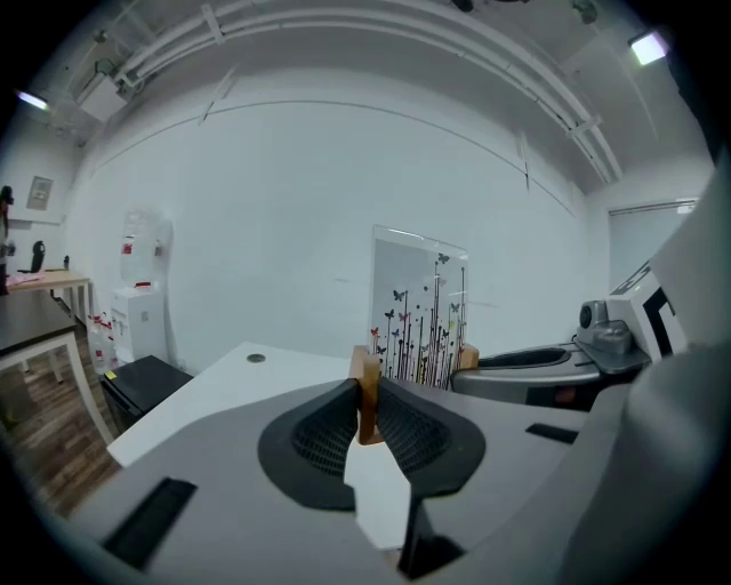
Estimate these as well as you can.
- the surface at (346, 296) range from camera: 85 cm
- measured distance the surface at (232, 200) to the surface at (346, 296): 82 cm
- lens-to-surface at (326, 301) distance: 84 cm
- lens-to-surface at (296, 331) distance: 84 cm
- the surface at (355, 227) observed depth: 82 cm
- distance from camera to the surface at (232, 200): 73 cm
- closer one (the surface at (246, 374), the surface at (404, 318)): The surface at (404, 318)
